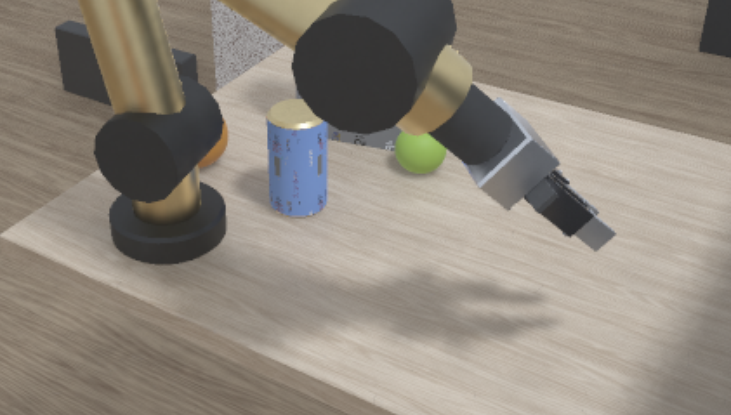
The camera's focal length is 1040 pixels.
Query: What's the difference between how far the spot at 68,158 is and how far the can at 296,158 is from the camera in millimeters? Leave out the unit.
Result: 1563
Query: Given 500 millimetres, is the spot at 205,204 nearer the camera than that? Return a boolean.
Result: False
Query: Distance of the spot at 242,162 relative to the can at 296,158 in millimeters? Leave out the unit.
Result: 166
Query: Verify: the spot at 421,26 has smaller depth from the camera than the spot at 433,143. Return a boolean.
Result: True
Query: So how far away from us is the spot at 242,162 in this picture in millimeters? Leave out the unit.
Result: 1275
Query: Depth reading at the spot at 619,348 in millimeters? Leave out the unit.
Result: 1011
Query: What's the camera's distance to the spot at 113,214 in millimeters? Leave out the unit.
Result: 1112
